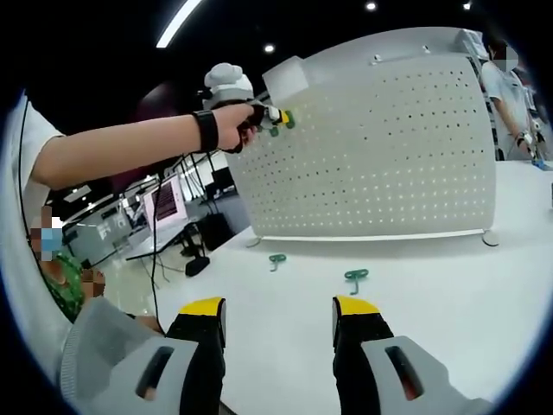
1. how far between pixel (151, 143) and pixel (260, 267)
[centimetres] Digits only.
37.5
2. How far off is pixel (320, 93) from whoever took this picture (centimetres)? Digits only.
31.6
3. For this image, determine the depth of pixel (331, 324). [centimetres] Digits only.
22.5
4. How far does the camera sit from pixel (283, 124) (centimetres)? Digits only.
39.8
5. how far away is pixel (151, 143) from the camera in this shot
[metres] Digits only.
0.162
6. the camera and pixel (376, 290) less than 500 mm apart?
yes
